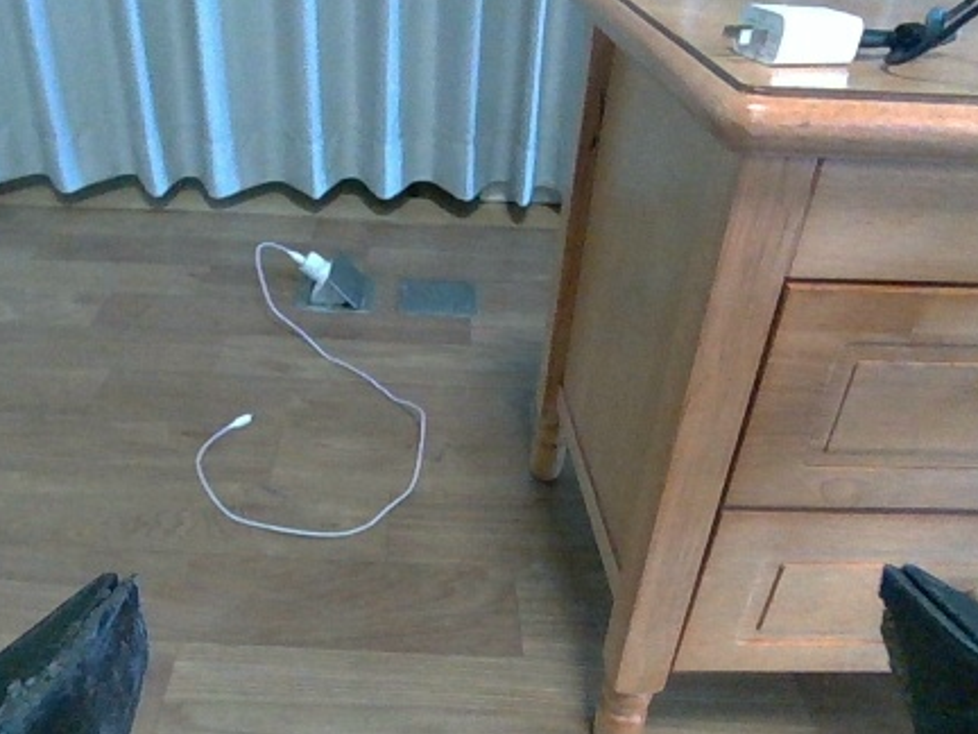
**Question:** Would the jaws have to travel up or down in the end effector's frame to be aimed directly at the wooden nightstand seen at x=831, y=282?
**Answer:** Shift down.

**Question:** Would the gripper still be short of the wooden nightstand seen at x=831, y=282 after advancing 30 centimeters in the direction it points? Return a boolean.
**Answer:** True

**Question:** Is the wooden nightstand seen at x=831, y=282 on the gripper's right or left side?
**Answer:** That's right.

